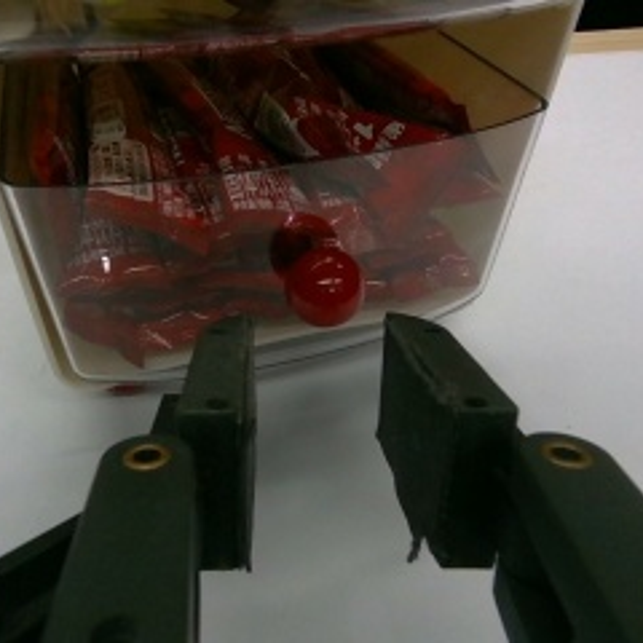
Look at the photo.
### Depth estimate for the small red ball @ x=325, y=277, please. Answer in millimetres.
120

